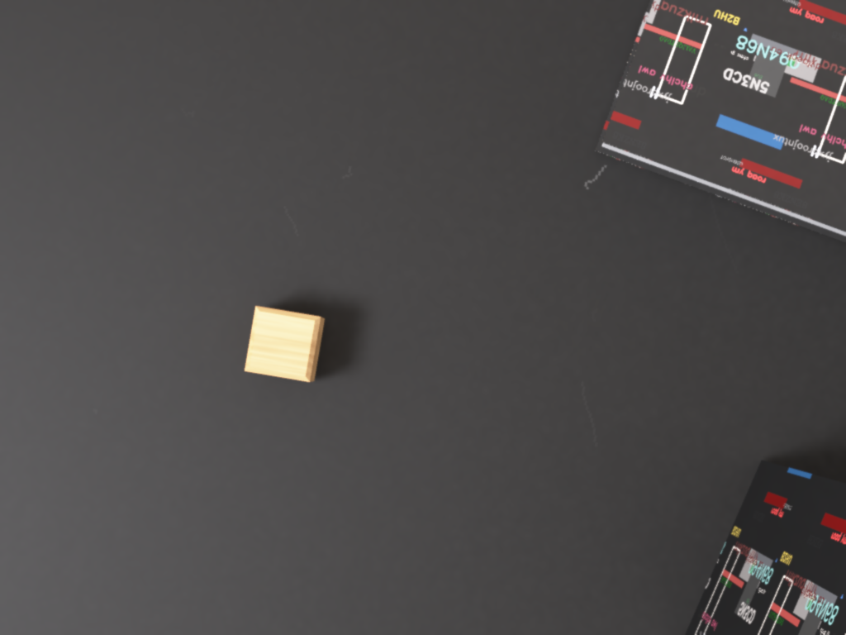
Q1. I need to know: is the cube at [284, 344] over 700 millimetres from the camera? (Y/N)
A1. N

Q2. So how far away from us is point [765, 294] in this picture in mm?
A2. It's 445 millimetres away.

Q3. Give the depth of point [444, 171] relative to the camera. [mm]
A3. 446 millimetres or so.

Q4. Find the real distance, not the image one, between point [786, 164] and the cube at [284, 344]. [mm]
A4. About 163 millimetres apart.

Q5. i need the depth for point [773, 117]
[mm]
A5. That's 428 millimetres.

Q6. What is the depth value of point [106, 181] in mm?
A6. 446 millimetres.

